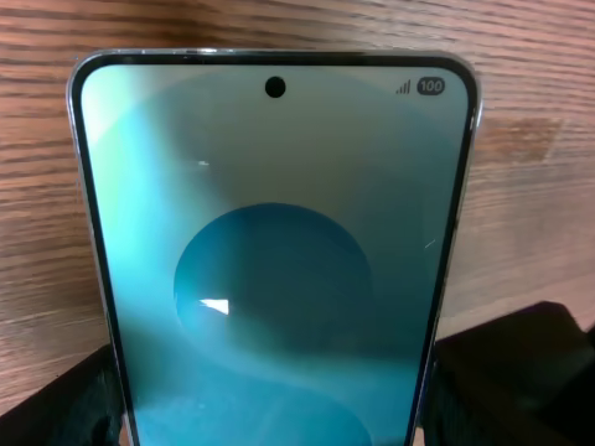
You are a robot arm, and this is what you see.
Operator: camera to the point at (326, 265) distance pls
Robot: About 7.7 cm.
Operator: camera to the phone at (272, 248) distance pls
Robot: About 7.5 cm.
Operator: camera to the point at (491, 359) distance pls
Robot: About 11.7 cm.
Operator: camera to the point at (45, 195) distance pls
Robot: About 8.0 cm.
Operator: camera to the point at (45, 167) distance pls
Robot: About 7.8 cm.
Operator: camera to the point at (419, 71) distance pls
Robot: About 6.5 cm.
